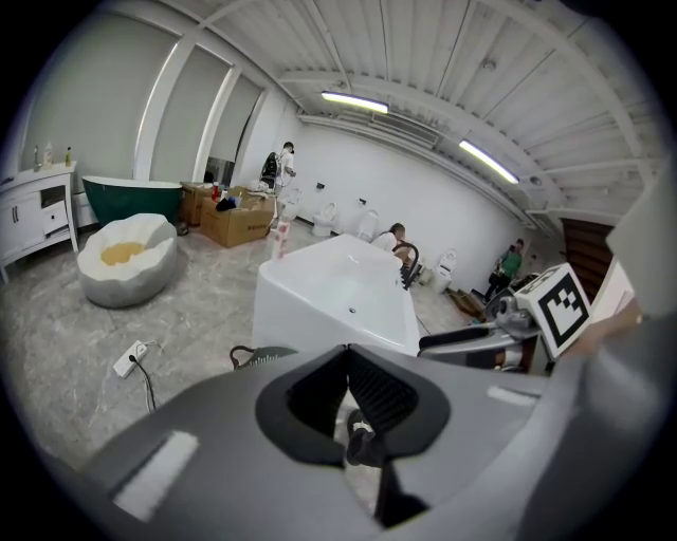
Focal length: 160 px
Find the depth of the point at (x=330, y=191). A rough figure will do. 361 centimeters
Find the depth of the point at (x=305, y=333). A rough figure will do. 59 centimeters
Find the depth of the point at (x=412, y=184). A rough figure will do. 315 centimeters
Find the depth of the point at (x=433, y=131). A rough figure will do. 203 centimeters
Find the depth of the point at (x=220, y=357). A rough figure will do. 67 centimeters
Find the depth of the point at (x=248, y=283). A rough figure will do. 127 centimeters
